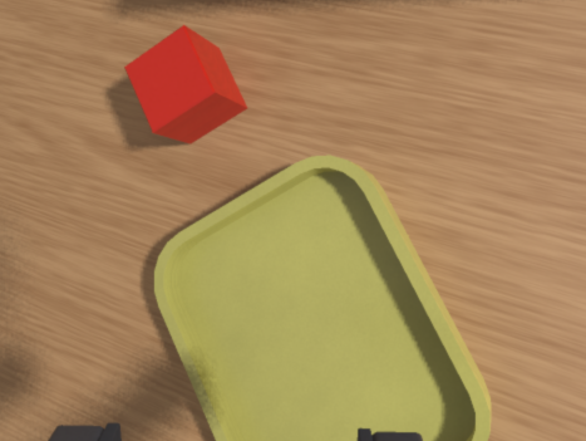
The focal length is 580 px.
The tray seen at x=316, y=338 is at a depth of 21.5 centimeters.
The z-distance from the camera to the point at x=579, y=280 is 18.8 centimeters.
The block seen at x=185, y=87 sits 20.7 centimeters from the camera.
